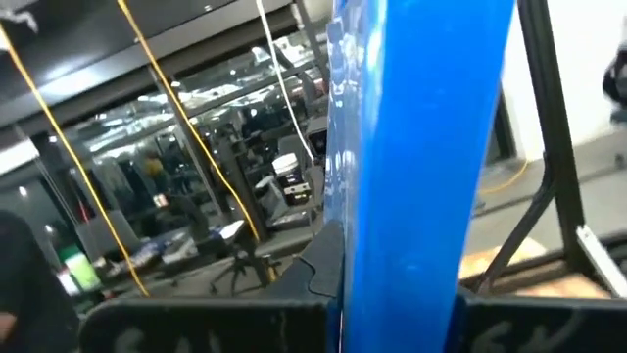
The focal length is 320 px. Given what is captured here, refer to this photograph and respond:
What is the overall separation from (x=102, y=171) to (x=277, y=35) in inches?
101.35

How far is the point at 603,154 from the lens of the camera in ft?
9.053

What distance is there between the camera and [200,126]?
143.66 inches

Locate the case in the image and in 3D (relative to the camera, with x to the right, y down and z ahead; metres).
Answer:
[421,147], at (0.021, -0.007, 0.064)

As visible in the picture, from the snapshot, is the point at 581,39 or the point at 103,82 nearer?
the point at 581,39

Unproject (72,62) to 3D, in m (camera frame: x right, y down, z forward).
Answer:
(-2.661, -1.281, 3.416)

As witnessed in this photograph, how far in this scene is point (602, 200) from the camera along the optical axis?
2235 millimetres

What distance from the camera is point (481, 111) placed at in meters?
0.061

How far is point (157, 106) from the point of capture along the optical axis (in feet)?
11.771

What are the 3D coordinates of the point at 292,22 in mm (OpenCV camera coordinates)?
(-266, -1752, 3506)

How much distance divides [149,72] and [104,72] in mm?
479

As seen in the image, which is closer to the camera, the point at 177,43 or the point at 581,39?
the point at 581,39

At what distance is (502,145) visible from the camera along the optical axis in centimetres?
353.6

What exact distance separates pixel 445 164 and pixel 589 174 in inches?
134.27

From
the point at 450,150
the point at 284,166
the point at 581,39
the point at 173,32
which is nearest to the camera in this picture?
the point at 450,150

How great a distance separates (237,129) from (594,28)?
11.816ft

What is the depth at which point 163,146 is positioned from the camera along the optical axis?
12.031 ft

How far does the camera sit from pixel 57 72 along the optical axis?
3.426m
